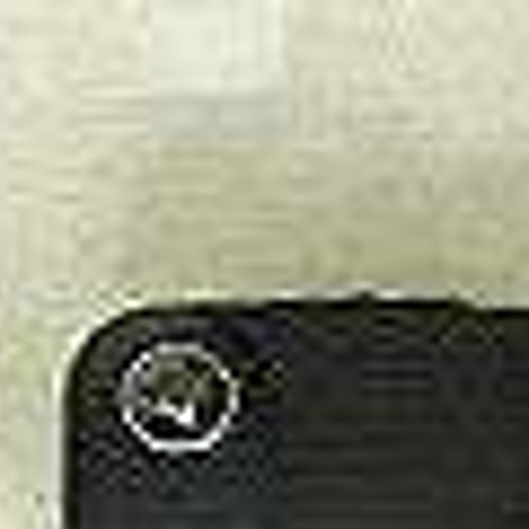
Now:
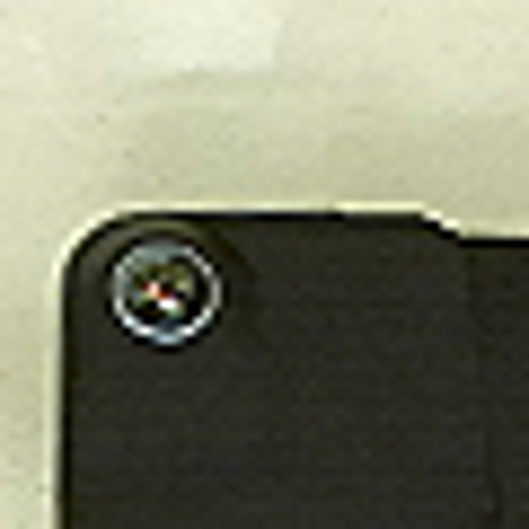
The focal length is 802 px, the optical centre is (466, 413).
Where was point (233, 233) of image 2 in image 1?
[250, 327]
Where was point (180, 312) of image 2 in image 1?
[195, 422]
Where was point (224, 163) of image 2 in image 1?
[236, 213]
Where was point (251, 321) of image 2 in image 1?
[270, 428]
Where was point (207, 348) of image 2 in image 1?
[224, 460]
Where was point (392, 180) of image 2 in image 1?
[412, 227]
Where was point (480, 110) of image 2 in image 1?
[503, 150]
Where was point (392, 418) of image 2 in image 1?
out of view
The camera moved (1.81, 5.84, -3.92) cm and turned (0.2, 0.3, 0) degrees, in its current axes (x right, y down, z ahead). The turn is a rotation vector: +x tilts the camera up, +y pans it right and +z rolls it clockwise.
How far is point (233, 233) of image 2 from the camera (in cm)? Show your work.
In image 1: (250, 327)
Lens distortion: small
Without the rotation = (250, 327) rotated by (-0.2, -0.3, 0) degrees = (246, 330)
Shift in y = 330 - 233 = 97 px
Pixels from centre = 330 - 413 = -83 px
Depth = (focal length * move down - pixels from centre * move ahead) / shift = (802 * 5.84 - (-83) * (-3.92)) / 97 = (4683.68 - 325.36) / 97 = 4358.32 / 97 = 44.9 cm
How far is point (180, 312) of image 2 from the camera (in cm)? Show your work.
In image 1: (195, 422)
Lens distortion: small
Without the rotation = (195, 422) rotated by (-0.2, -0.3, 0) degrees = (190, 425)
Shift in y = 425 - 312 = 113 px
Pixels from centre = 425 - 413 = 12 px
Depth = (focal length * move down - pixels from centre * move ahead) / shift = (802 * 5.84 - 12 * (-3.92)) / 113 = (4683.68 - (-47.04)) / 113 = 4730.72 / 113 = 41.9 cm
